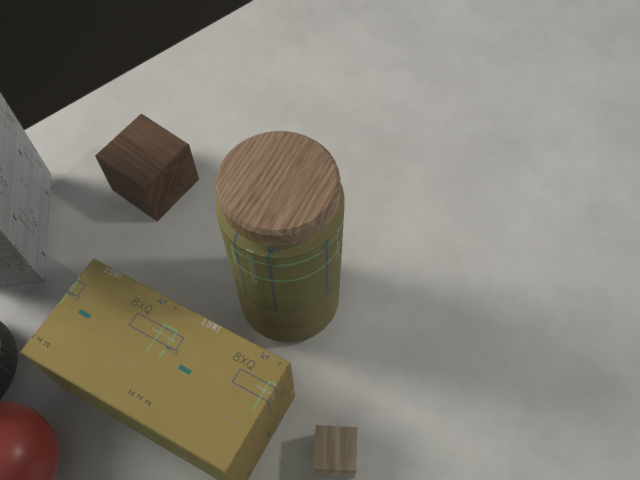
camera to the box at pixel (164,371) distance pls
14.6 inches
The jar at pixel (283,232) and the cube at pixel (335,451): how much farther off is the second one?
2.9 inches
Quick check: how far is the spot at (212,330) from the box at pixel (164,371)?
1.3 inches
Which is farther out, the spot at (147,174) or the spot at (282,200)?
the spot at (147,174)
